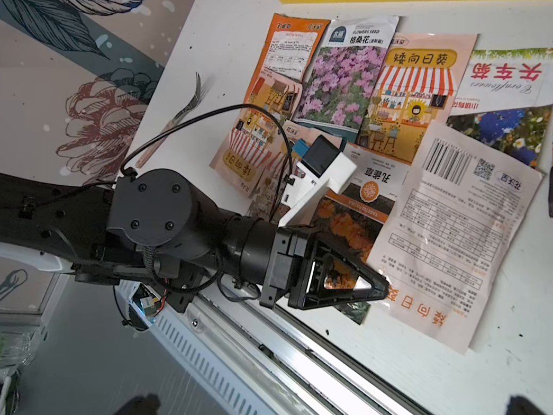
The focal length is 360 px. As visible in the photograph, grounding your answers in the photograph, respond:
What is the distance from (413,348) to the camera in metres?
0.337

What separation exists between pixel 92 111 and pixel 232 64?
333 mm

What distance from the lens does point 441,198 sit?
338 millimetres

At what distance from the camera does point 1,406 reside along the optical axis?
781 millimetres

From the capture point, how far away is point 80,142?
2.588ft

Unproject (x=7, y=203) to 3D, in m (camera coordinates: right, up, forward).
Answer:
(-0.203, 0.003, 0.305)

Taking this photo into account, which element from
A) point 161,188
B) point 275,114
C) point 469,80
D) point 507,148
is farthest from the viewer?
point 275,114

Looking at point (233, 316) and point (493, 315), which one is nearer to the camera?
point (493, 315)

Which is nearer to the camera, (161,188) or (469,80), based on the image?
(161,188)

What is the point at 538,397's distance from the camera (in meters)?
0.266

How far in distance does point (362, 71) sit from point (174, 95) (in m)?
0.414

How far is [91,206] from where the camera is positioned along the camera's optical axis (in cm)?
34.0

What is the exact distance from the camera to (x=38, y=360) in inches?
30.50

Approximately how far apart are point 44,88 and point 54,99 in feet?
0.076

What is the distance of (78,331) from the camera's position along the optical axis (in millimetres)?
714

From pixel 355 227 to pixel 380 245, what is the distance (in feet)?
0.177

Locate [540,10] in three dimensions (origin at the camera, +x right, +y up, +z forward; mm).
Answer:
(277, 192, 338)

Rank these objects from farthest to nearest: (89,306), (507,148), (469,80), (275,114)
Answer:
(89,306) → (275,114) → (469,80) → (507,148)

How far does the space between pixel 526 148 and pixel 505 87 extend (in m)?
0.067

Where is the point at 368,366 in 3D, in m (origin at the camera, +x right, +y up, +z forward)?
(0.098, -0.154, 0.362)

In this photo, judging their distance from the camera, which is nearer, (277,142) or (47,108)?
(277,142)

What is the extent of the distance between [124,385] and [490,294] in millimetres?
547

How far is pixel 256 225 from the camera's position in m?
0.341
